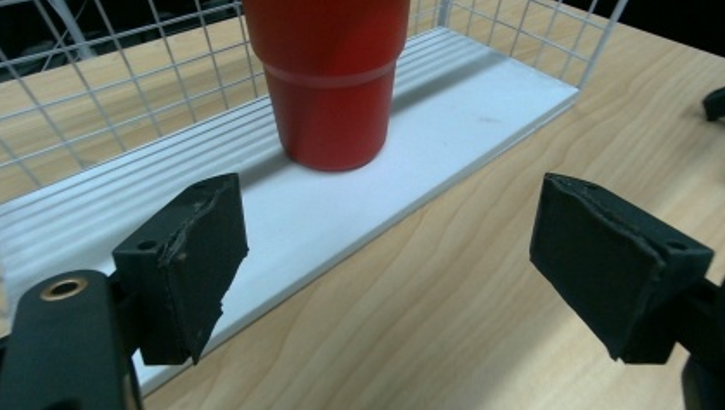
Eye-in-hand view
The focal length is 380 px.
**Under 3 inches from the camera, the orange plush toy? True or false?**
The camera can't see the orange plush toy from here.

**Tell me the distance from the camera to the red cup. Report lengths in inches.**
Depth: 7.0 inches.

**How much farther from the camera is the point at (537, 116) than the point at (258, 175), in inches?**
by 1.9 inches

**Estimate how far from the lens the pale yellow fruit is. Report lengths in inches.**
I don't see a pale yellow fruit.

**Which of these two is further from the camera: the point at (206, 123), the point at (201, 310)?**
That's the point at (206, 123).

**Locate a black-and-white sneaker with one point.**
I don't see any black-and-white sneaker in this image.

